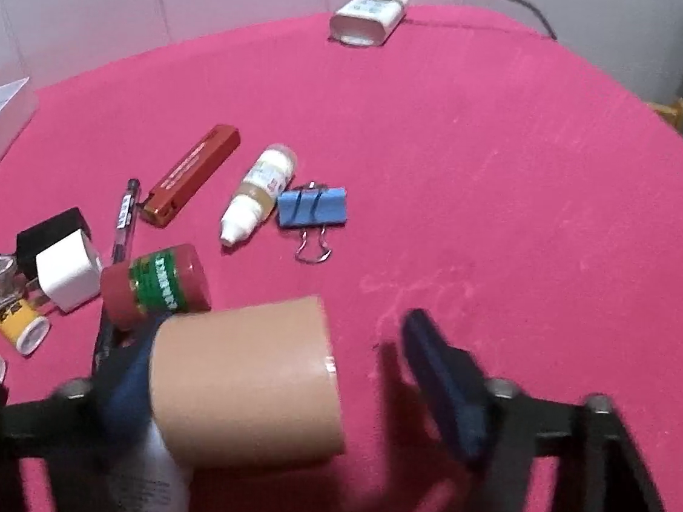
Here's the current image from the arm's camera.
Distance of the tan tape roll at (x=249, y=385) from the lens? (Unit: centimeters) 8 centimeters
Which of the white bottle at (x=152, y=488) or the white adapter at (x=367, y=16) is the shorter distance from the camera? the white bottle
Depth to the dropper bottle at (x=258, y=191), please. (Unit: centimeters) 18 centimeters
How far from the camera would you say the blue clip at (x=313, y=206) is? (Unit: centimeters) 17 centimeters
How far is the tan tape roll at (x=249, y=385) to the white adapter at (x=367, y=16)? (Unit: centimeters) 33 centimeters
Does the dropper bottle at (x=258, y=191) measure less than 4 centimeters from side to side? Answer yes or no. yes
